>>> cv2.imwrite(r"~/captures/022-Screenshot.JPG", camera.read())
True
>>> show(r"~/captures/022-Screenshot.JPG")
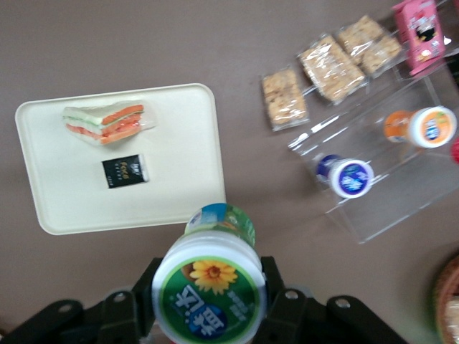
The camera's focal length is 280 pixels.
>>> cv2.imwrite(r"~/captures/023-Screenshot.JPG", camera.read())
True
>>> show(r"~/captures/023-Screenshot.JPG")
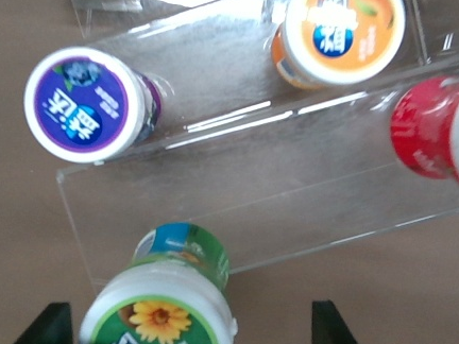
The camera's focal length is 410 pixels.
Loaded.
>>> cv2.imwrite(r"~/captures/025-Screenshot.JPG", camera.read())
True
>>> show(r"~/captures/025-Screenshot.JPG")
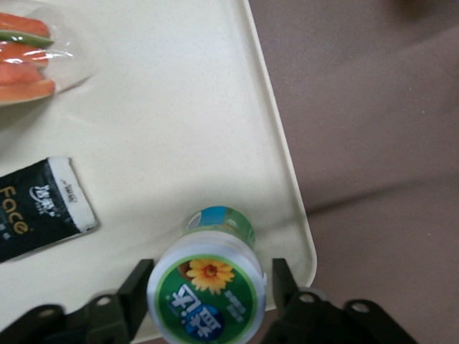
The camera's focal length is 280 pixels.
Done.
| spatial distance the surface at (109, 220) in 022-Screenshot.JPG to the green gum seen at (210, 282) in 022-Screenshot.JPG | 0.504 m |
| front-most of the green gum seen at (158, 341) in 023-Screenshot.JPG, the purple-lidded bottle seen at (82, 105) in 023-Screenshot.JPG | The green gum |
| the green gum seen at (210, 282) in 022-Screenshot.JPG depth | 0.124 m |
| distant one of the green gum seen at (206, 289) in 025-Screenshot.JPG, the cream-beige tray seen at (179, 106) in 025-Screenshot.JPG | The cream-beige tray |
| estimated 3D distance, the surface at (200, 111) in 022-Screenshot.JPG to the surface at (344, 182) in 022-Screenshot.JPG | 0.293 m |
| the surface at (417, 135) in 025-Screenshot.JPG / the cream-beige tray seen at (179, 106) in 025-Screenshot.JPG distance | 0.171 m |
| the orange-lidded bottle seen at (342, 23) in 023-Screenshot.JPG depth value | 0.185 m |
